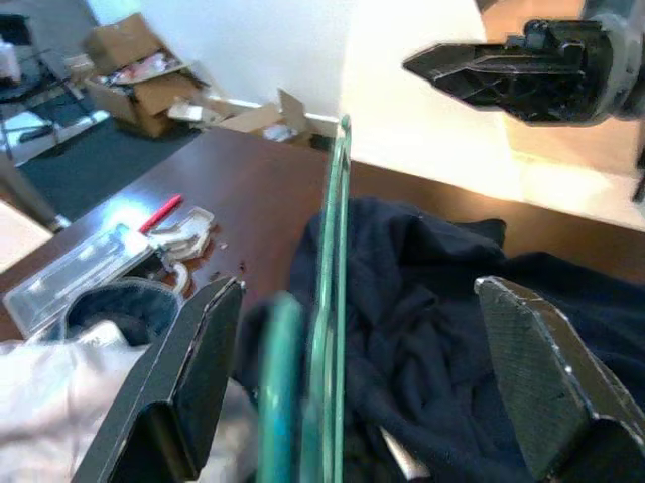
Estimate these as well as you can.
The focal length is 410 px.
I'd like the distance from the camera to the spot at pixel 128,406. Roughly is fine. About 7 cm
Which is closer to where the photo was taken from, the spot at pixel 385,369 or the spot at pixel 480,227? The spot at pixel 385,369
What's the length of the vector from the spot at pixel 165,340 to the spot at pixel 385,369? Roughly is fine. About 24 cm
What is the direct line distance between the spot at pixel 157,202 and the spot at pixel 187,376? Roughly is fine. About 54 cm
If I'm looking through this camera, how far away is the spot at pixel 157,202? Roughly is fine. About 57 cm
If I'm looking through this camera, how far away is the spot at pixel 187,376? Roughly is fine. About 7 cm
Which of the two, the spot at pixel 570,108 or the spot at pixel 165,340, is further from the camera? The spot at pixel 570,108
